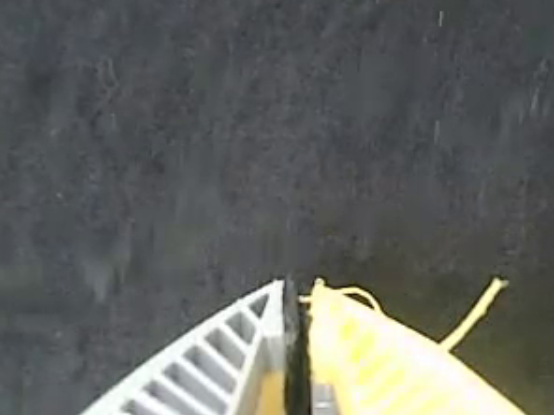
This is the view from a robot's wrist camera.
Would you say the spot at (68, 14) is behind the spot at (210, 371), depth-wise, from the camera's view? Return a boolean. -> True
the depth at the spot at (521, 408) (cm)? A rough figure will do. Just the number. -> 14
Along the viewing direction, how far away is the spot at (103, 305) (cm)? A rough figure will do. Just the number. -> 14
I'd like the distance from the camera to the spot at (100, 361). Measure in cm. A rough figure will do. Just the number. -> 14
